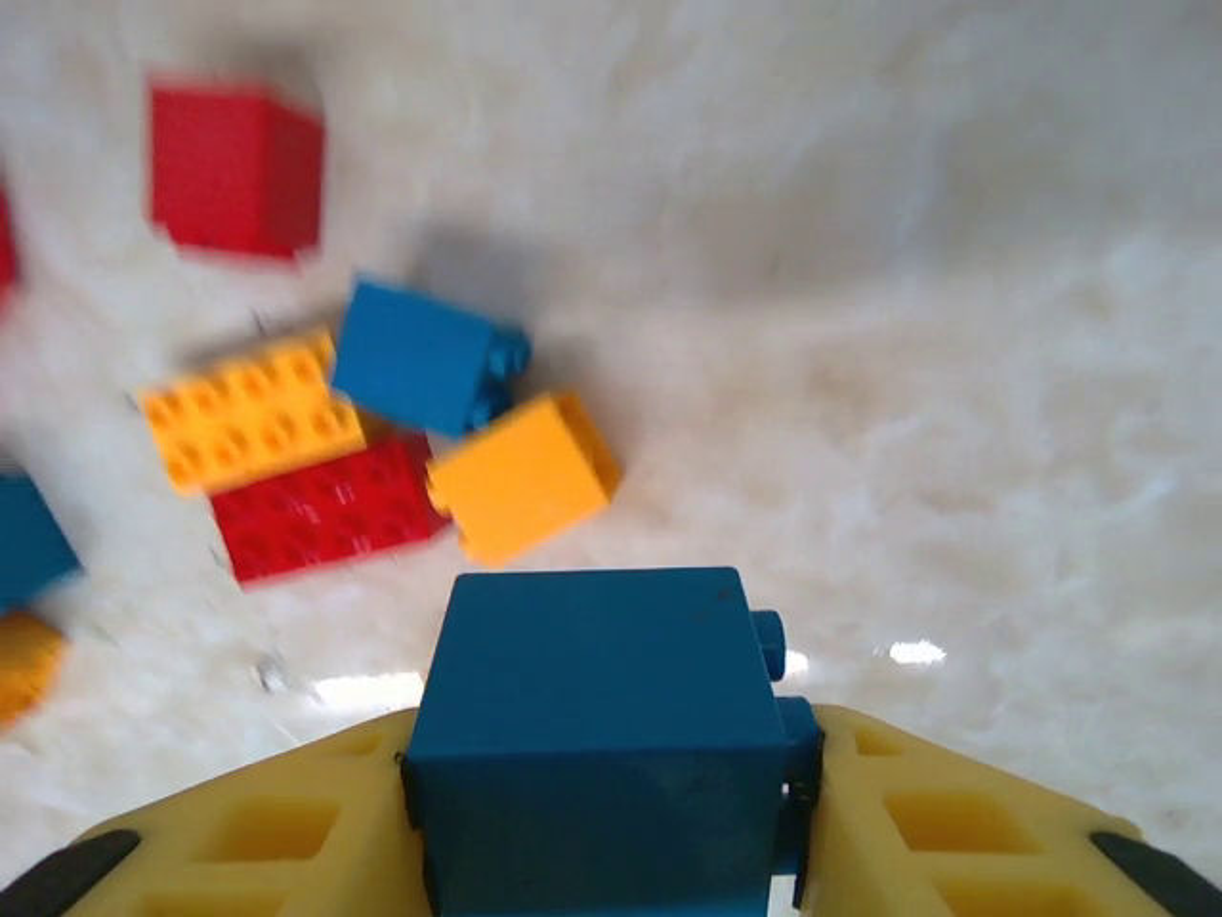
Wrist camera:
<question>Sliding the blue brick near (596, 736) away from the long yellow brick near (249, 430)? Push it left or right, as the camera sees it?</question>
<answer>right</answer>
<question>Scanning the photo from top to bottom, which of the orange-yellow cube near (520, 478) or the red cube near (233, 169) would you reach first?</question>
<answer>the red cube</answer>
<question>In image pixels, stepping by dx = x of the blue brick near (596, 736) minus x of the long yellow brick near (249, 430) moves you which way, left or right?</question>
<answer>right</answer>
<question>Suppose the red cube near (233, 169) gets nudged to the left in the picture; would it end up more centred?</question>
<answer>no</answer>
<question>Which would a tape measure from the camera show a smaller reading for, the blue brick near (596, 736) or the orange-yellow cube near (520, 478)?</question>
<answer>the blue brick</answer>
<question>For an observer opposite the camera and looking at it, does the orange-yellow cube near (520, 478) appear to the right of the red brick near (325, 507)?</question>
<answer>no</answer>
